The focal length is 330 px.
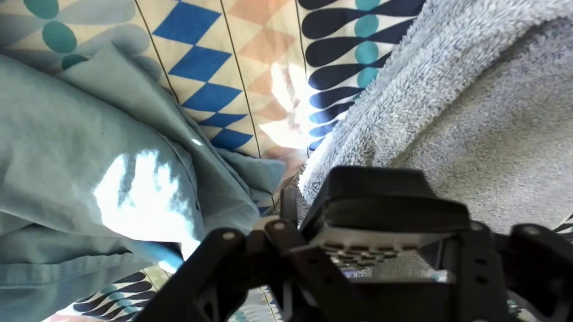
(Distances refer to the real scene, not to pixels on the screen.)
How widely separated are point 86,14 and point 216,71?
7.7 centimetres

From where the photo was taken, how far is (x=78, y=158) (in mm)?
198

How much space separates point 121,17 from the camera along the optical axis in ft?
0.614

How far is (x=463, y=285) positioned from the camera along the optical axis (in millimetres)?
84

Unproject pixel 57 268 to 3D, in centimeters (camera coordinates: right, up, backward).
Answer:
(-16.7, -7.6, -23.7)

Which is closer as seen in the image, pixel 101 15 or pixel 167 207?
pixel 101 15

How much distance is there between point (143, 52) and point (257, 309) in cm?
41.0

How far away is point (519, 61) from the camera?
0.208 metres

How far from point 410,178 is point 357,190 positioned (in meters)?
0.024

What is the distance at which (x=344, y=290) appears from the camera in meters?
0.082

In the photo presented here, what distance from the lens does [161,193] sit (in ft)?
0.735

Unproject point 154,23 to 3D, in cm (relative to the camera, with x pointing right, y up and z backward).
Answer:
(-7.9, 8.2, -19.3)

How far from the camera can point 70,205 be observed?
0.210 m

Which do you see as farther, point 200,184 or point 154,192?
point 200,184

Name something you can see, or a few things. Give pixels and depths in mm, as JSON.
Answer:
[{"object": "case", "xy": [90, 120], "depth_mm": 195}]

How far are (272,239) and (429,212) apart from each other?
5.5cm

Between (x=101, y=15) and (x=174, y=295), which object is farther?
(x=101, y=15)

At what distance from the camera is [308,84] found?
245 millimetres
